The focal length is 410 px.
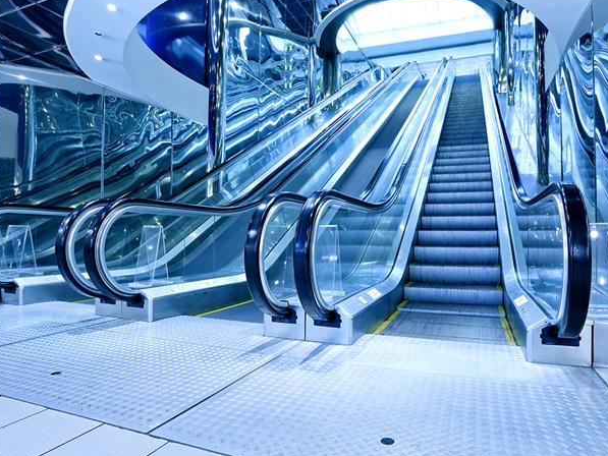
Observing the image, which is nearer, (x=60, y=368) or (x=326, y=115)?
(x=60, y=368)

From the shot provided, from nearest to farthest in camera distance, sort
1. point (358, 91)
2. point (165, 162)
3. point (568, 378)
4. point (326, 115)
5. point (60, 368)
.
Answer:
point (568, 378), point (60, 368), point (165, 162), point (326, 115), point (358, 91)

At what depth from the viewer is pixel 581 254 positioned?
7.84 ft

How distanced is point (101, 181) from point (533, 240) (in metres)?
8.36

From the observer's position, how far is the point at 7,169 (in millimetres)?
7245

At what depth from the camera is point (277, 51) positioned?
12.3m

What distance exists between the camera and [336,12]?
14.6 meters

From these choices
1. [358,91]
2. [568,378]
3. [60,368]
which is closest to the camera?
[568,378]

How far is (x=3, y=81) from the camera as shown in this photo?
23.5ft

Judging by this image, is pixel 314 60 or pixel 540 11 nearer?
pixel 540 11

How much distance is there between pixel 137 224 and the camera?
550 centimetres

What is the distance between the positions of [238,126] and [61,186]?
4.24m

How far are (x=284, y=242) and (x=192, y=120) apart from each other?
329 inches

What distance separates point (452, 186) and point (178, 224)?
449 centimetres

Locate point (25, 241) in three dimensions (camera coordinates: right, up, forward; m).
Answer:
(-4.01, -0.20, 6.29)

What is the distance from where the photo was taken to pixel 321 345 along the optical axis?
3.41 metres

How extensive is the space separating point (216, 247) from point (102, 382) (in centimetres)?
333

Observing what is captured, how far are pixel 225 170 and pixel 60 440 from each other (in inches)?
259

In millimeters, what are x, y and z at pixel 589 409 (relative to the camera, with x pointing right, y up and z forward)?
(1514, -965, 2065)

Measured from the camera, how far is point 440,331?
3729 millimetres

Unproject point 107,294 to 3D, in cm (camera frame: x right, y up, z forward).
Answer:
(-201, -69, 441)

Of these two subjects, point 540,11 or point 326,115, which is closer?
point 540,11

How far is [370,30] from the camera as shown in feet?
72.8
